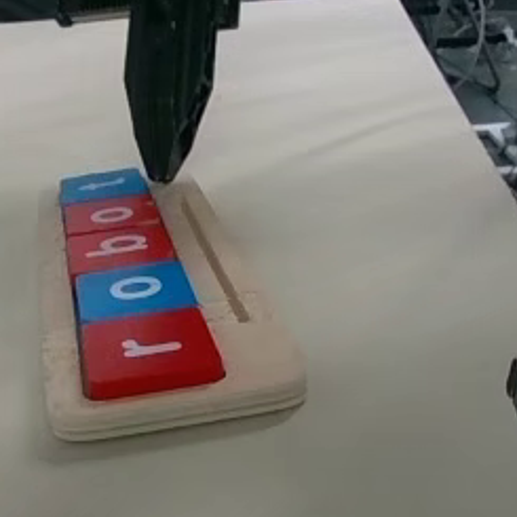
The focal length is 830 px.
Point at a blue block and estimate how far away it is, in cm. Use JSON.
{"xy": [152, 288], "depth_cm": 22.8}
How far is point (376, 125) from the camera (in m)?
0.362
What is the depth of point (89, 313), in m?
0.216
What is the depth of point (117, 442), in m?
0.184
